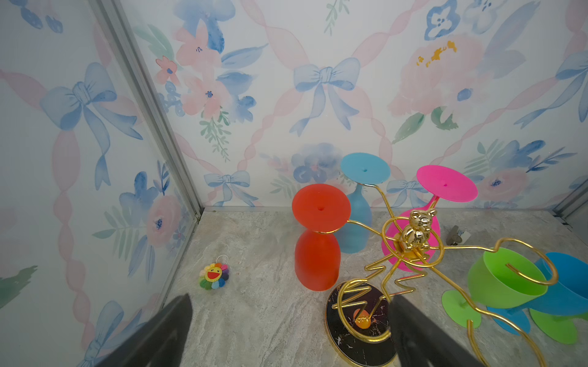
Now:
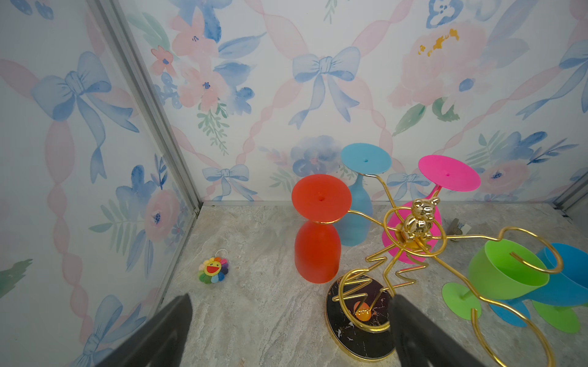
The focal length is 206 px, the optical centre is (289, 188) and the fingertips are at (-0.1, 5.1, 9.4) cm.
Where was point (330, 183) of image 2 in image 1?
[329, 193]
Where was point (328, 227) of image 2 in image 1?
[328, 235]
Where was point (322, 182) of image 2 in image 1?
[321, 192]
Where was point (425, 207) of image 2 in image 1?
[422, 218]
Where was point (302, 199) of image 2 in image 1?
[302, 208]
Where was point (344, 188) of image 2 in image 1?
[344, 198]
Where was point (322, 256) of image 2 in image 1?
[322, 264]
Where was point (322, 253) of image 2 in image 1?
[322, 261]
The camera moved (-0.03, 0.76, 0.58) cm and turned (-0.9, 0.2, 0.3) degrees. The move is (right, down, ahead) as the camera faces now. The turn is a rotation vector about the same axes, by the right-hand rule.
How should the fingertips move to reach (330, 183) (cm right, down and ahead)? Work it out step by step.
Same point in image 1: (329, 193)
Lens distortion: small
Without the rotation = (329, 193) rotated by (0.9, -0.2, -0.3) degrees = (328, 190)
Shift in y = 190 - 183 = 7 px, too small to triangulate
Depth ≈ 27.6 cm
Right of the camera = (x - centre x) · depth / focal length = (330 - 289) · 27.6 / 206 = 5.5 cm
Down from the camera = (y - centre y) · depth / focal length = (183 - 188) · 27.6 / 206 = -0.7 cm
From the fingertips = (right, down, depth) - fingertips = (5.5, -0.7, 27.6) - (-0.1, 5.1, 9.4) = (5.6, -5.8, 18.2) cm
Would the fingertips close on that exact spot? no
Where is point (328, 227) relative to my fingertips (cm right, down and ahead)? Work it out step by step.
Same point in image 1: (328, 235)
Lens distortion: small
Without the rotation = (328, 235) rotated by (0.9, -0.2, -0.3) degrees = (327, 231)
Shift in y = 231 - 227 = 4 px, too small to triangulate
Depth ≈ 31.0 cm
Right of the camera ≈ 5.9 cm
Down from the camera ≈ 5.4 cm
From the fingertips = (right, down, depth) - fingertips = (5.9, 5.4, 31.0) - (-0.1, 5.1, 9.4) = (6.0, 0.3, 21.6) cm
Would the fingertips close on that exact spot? no
